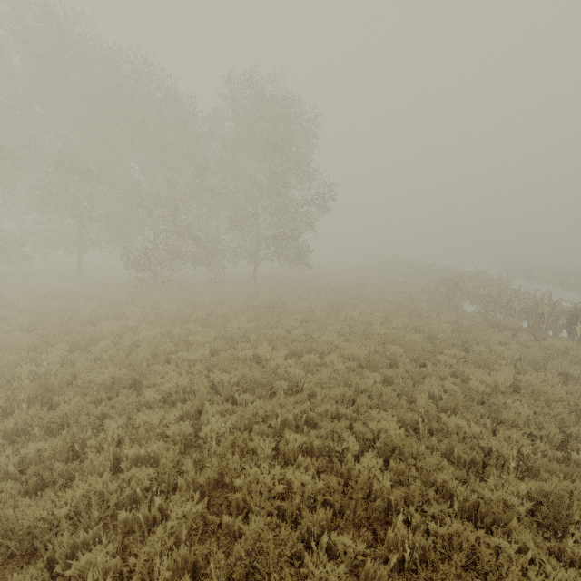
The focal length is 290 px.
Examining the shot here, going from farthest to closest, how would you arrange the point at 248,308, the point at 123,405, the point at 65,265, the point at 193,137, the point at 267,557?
the point at 65,265 > the point at 193,137 > the point at 248,308 > the point at 123,405 > the point at 267,557

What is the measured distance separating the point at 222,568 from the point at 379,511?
2.18 m

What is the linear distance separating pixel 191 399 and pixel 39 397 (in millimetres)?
3107

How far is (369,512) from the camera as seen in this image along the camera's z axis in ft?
13.7

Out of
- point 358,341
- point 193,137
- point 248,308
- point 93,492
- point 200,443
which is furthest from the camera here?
point 193,137

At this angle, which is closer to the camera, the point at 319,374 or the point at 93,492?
the point at 93,492

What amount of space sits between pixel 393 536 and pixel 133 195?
21.5 m

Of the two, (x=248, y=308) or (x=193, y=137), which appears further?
(x=193, y=137)

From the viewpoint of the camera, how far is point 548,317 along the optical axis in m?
13.1

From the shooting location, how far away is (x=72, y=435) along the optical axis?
199 inches

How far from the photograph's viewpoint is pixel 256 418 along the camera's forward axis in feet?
19.6

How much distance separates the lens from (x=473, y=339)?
34.5 ft

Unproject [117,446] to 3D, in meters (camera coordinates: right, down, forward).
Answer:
(-3.20, 2.88, 5.37)

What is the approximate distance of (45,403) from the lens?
20.1ft

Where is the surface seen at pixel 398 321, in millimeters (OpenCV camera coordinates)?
(4907, 1417, 13141)

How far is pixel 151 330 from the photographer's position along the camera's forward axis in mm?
10461

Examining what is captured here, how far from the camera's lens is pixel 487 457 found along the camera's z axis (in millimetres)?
5109

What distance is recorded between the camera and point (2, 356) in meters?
8.14

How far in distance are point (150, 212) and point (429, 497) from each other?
1756 centimetres

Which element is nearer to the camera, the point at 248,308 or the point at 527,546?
the point at 527,546

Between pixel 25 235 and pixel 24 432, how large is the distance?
2182 centimetres

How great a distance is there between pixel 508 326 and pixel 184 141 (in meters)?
20.2

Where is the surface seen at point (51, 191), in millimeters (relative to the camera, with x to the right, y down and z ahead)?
(-14256, -5924, 17312)
